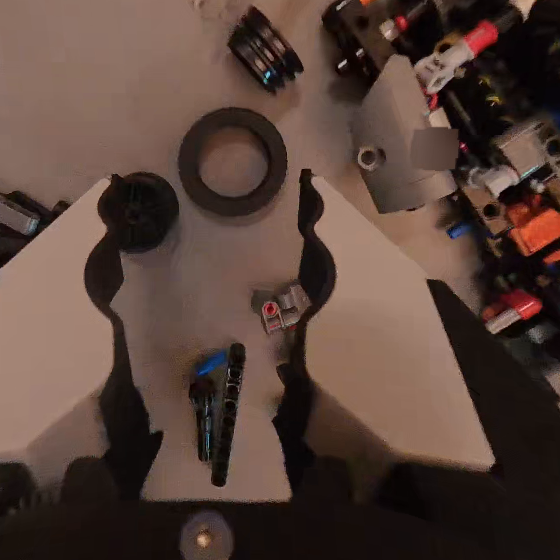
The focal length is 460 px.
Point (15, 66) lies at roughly 167 mm from the camera.
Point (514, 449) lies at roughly 72 mm from the camera.
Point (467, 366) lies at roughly 82 mm from the camera.
